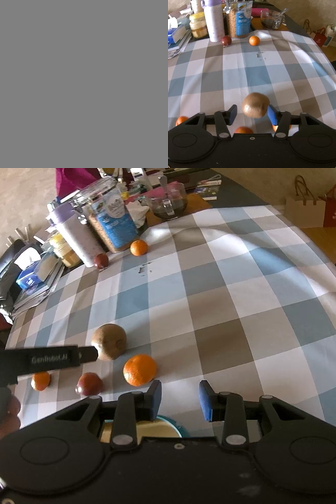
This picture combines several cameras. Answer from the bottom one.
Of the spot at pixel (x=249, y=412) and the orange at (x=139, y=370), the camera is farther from the orange at (x=139, y=370).
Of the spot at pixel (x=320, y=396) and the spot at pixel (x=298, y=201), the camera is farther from the spot at pixel (x=298, y=201).
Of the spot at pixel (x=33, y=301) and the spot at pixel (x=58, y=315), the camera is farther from the spot at pixel (x=33, y=301).
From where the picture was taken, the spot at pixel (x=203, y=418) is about one hundred ninety-nine millimetres away.
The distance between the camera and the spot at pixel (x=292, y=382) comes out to one hundred eighty millimetres.
